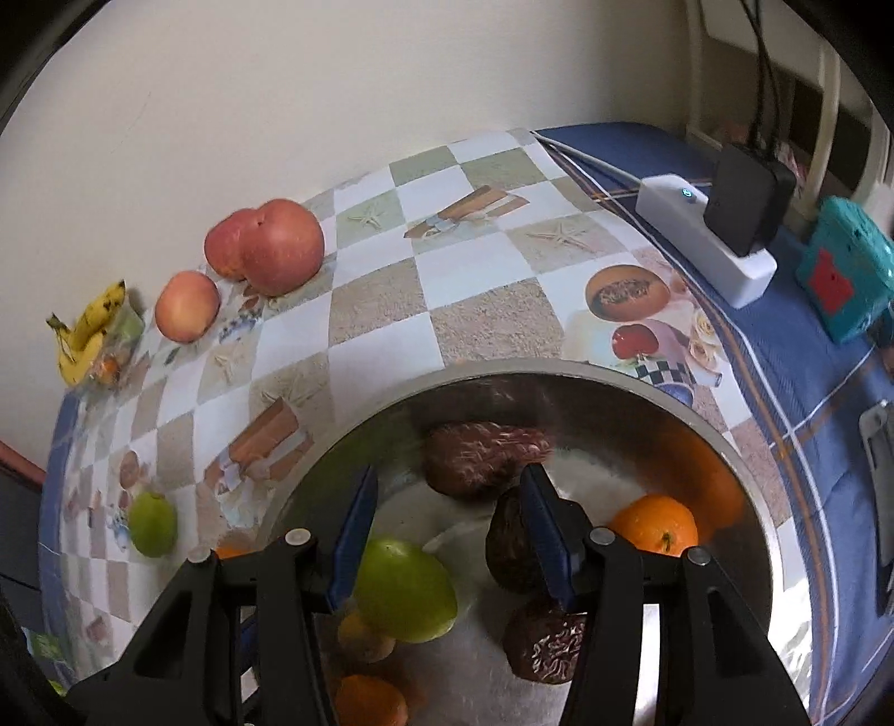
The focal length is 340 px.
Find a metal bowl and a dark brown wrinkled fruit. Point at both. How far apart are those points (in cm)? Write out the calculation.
Metal bowl: pixel (625, 442), depth ≈ 13.3 cm
Dark brown wrinkled fruit: pixel (467, 459), depth ≈ 13.7 cm
Gap across the image ≈ 6.9 cm
Depth gap = 13.7 − 13.3 = 0.4 cm
Distance = √(gap across the image² + depth gap²) = √(6.9² + 0.4²) = 6.9 cm
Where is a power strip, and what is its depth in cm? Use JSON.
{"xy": [671, 205], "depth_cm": 17.5}
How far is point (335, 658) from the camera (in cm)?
12.1
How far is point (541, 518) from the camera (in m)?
0.088
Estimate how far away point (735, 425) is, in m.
0.129
